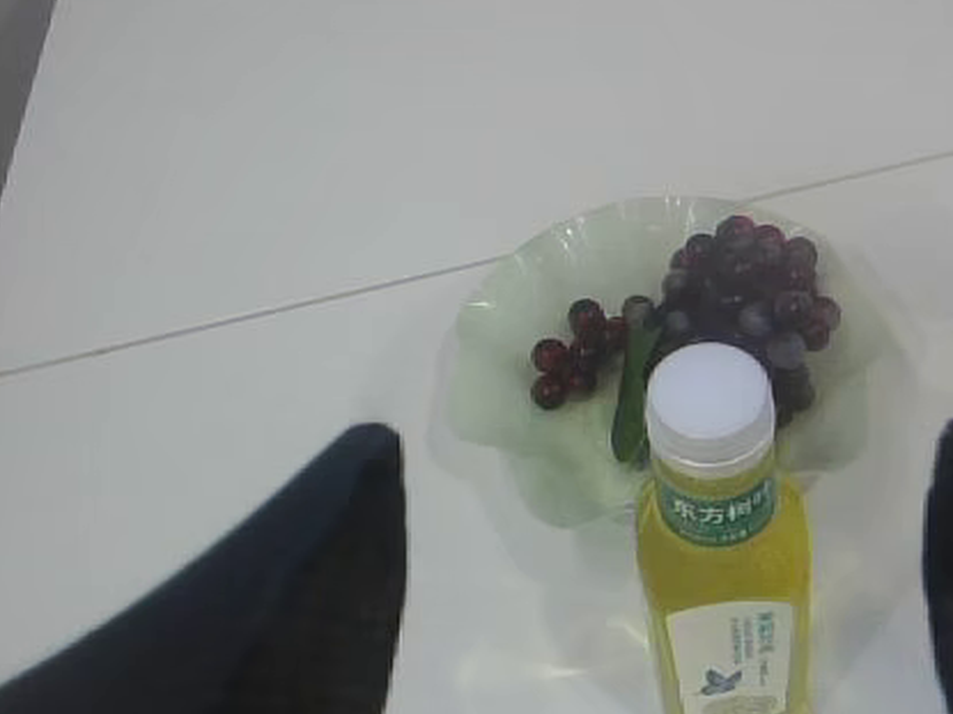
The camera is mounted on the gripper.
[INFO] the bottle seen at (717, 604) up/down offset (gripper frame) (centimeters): down by 19
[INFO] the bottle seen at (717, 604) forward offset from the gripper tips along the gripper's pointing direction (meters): 0.21
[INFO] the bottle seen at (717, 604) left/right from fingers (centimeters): right by 2
